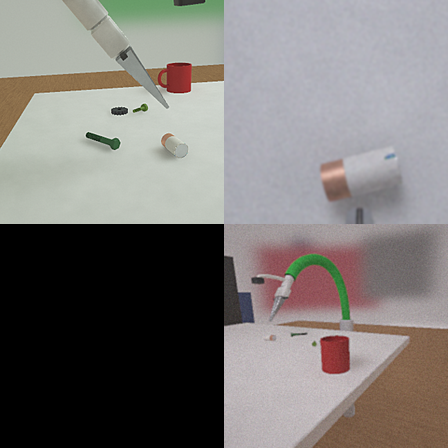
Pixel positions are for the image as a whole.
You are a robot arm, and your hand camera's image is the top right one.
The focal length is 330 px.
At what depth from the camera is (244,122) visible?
0.816ft

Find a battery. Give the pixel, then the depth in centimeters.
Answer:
(360,174), 20.8 centimeters

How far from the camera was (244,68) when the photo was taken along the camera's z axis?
25.3 centimetres

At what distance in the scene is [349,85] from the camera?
242mm

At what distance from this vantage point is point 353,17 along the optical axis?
247mm
